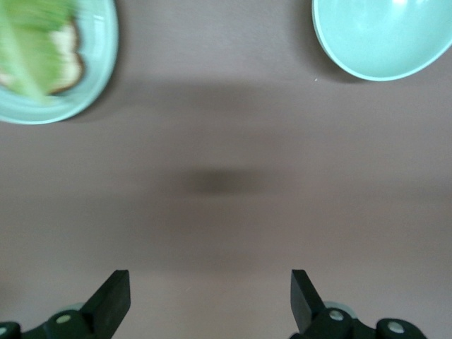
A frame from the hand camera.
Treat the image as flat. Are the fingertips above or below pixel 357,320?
above
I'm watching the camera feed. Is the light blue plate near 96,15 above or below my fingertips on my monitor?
above
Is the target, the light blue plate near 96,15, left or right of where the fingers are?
left
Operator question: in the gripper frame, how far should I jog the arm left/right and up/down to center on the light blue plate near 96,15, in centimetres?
left 11.7 centimetres, up 20.4 centimetres
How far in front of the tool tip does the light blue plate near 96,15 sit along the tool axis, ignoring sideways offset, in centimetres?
about 11.5 centimetres
